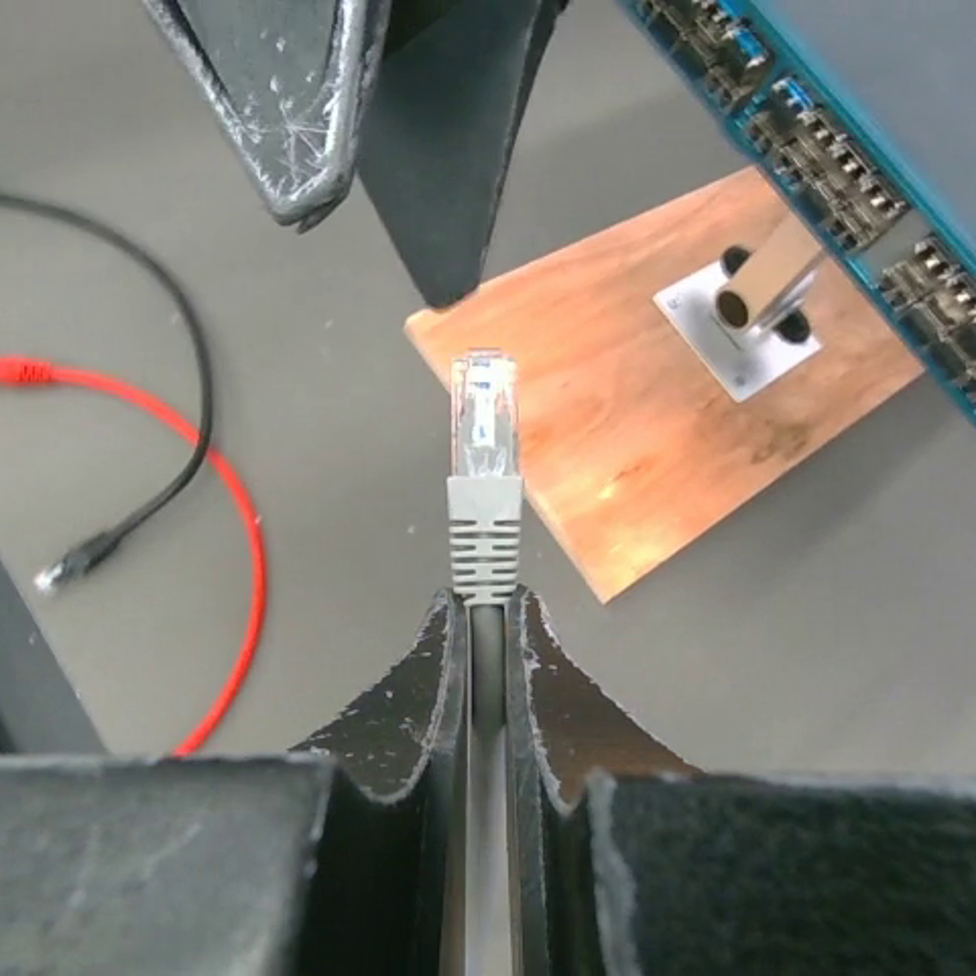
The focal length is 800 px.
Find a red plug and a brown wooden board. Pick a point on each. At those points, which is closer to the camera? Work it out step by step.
Red plug: pixel (9, 371), depth ≈ 44.0 cm
Brown wooden board: pixel (641, 452), depth ≈ 52.8 cm
Compare the depths: 44.0 < 52.8
Closer to the camera: red plug
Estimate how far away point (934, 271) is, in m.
0.247
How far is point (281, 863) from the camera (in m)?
0.031
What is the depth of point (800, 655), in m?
0.514
